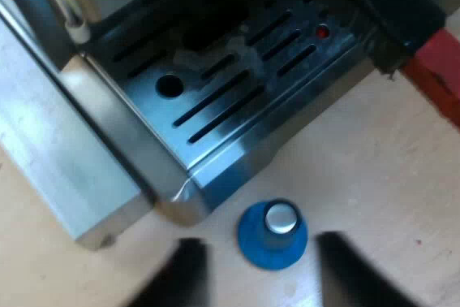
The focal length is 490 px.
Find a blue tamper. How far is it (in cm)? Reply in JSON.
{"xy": [272, 234], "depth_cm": 29.3}
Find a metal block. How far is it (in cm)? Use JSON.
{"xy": [58, 166], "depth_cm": 31.6}
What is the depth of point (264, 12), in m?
0.35
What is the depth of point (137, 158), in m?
0.32
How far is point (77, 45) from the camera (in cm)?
33.0
